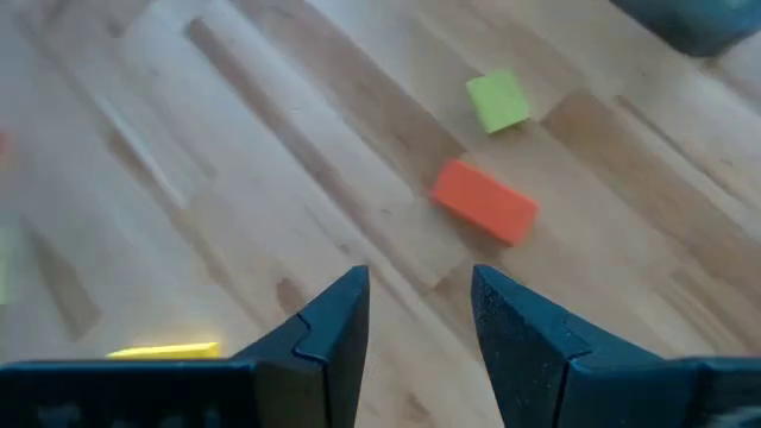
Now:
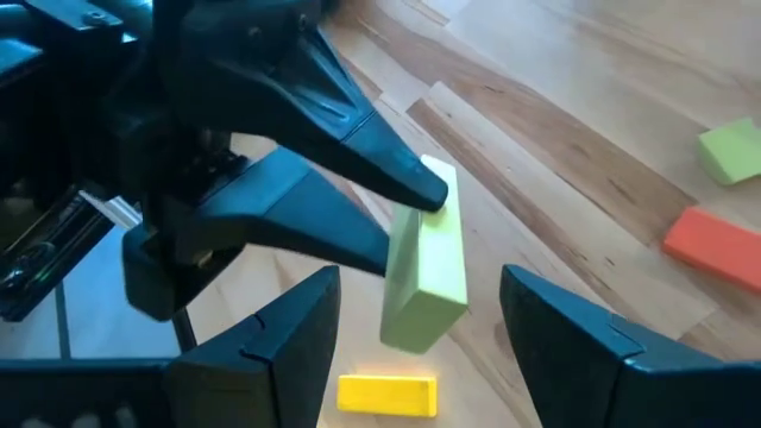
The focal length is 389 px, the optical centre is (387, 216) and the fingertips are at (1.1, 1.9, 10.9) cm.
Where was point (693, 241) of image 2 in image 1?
[459, 194]
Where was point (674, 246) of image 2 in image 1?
[442, 198]
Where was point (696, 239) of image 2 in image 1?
[461, 192]
